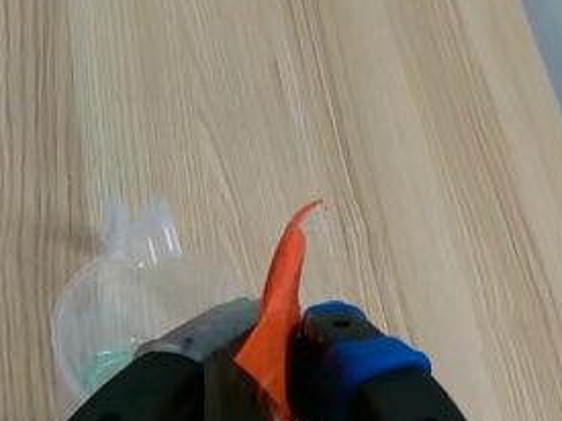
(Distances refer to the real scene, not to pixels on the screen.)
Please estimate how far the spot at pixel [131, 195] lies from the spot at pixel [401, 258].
~7.2 inches
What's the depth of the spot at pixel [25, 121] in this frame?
~20.0 inches
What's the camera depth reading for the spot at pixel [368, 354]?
~4.1 inches
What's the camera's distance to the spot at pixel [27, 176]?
~19.2 inches
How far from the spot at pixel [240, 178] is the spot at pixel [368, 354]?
~17.2 inches
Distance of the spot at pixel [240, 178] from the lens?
~21.2 inches
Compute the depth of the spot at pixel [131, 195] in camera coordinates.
~19.9 inches
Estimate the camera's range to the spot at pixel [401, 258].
~21.5 inches
